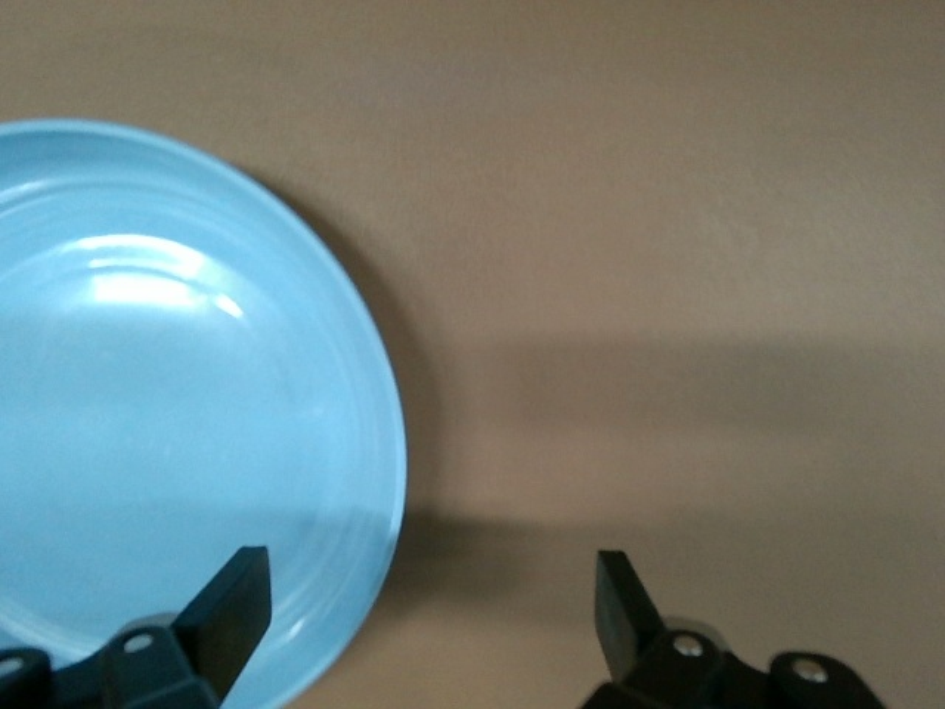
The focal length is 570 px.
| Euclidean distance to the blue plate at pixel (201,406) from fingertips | 4in |
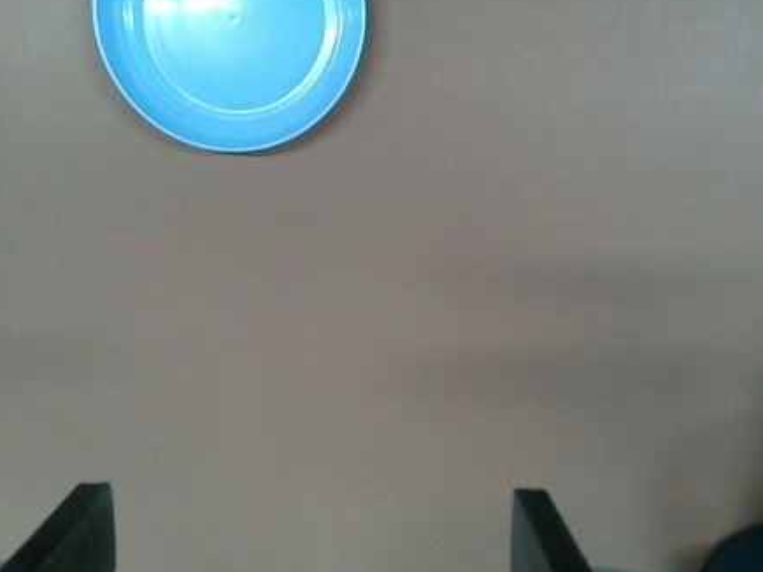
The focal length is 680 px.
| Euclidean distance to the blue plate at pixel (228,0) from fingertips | 17in |
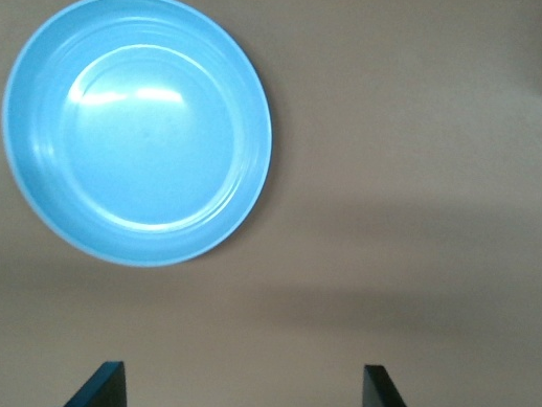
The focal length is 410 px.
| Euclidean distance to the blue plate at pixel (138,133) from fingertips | 9in |
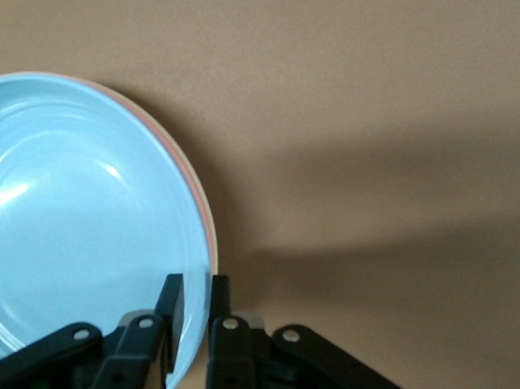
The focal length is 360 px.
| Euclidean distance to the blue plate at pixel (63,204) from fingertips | 4in |
